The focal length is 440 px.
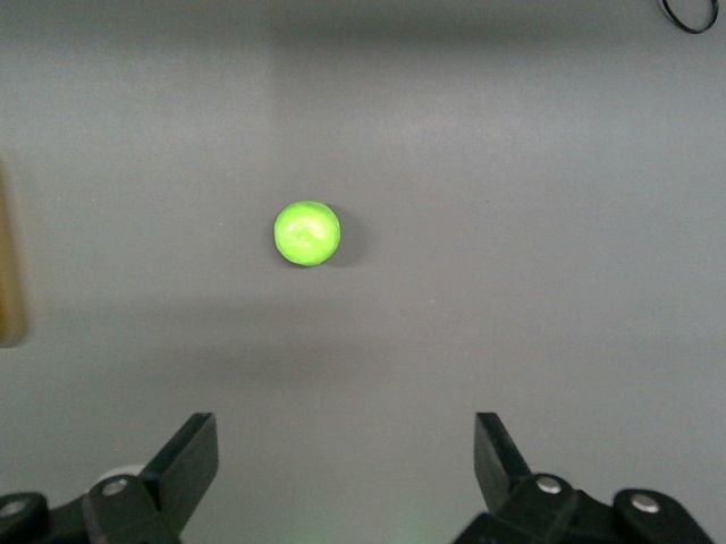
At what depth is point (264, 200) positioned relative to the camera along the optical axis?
555mm

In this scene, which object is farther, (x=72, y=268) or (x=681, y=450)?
(x=681, y=450)

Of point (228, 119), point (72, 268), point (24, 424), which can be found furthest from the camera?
point (24, 424)

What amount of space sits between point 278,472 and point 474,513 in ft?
0.982

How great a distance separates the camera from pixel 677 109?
1.742 ft

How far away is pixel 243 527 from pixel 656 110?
31.74 inches

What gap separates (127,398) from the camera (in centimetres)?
61.4

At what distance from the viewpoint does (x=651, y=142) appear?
1.768 ft

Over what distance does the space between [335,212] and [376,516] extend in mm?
455

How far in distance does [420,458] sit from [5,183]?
26.12 inches

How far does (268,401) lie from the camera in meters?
0.614

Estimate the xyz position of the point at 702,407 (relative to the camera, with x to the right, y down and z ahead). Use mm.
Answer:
(476, 189, 614)

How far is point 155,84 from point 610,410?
740 millimetres

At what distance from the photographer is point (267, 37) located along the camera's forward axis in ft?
1.689

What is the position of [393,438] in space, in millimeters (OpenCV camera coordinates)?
(39, 235, 626)

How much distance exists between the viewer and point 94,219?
0.561m

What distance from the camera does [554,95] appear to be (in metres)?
0.528

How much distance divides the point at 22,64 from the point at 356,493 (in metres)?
0.711

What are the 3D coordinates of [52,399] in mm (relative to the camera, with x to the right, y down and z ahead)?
(-443, 178, 614)

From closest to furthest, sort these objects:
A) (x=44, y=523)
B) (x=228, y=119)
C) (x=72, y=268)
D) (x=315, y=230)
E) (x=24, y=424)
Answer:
(x=44, y=523), (x=315, y=230), (x=228, y=119), (x=72, y=268), (x=24, y=424)

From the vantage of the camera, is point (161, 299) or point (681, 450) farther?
point (681, 450)

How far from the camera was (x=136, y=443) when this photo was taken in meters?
0.629

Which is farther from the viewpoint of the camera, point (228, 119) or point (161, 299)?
point (161, 299)
